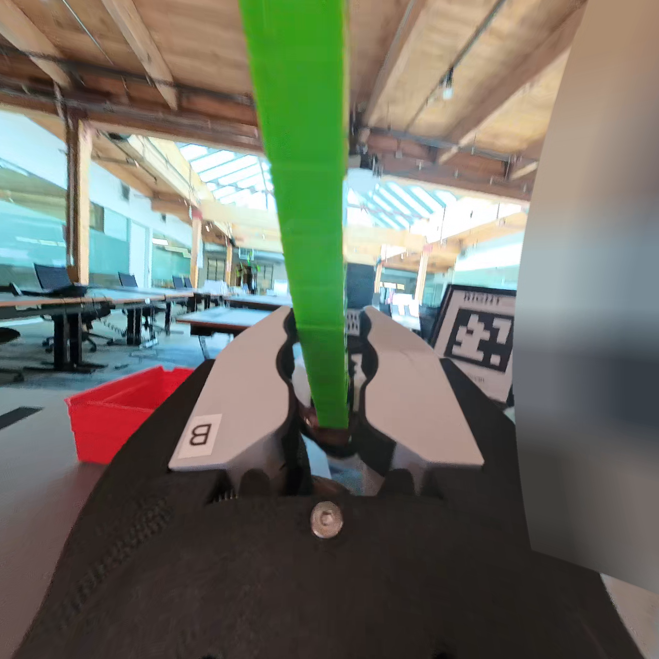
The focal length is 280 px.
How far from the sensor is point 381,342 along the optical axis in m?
0.101

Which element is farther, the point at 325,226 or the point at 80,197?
the point at 80,197

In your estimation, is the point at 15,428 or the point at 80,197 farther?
the point at 80,197

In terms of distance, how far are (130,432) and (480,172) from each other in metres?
5.116

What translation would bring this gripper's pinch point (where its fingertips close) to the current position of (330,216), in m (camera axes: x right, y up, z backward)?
(0.001, 0.024, 0.062)

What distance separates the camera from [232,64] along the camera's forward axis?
3.080 m

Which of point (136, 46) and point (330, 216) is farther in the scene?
point (136, 46)

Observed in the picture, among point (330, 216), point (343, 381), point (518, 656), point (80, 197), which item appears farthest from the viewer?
point (80, 197)

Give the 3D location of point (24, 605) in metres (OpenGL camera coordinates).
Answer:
(-0.261, -0.236, -0.236)

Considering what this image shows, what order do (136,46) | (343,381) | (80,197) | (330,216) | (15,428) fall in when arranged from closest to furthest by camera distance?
(330,216), (343,381), (15,428), (136,46), (80,197)

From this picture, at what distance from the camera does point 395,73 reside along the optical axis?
8.758 feet

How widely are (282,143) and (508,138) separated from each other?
4.982 meters

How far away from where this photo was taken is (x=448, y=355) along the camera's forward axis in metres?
0.750

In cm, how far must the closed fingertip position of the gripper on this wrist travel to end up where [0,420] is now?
73.0

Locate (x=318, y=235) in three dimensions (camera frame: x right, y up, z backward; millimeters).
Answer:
(-3, 29, -86)

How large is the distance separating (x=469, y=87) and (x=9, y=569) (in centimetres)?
438.4

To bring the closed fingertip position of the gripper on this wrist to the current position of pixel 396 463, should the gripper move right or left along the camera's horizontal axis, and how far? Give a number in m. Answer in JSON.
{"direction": "right", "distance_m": 0.017}

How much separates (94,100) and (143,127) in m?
0.555

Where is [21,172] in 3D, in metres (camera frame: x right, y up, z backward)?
(-4.694, 2.388, -4.213)

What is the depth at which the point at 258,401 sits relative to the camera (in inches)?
3.04

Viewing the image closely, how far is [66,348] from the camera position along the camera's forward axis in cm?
267.8

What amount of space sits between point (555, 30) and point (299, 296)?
3.894m

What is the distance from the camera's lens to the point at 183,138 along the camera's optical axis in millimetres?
3756

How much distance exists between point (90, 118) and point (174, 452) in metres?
5.400

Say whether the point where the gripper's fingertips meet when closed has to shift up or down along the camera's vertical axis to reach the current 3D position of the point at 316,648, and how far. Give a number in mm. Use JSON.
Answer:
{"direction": "down", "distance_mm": 52}

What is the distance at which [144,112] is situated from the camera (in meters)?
3.490

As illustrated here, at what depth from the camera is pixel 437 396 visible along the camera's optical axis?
0.079 meters
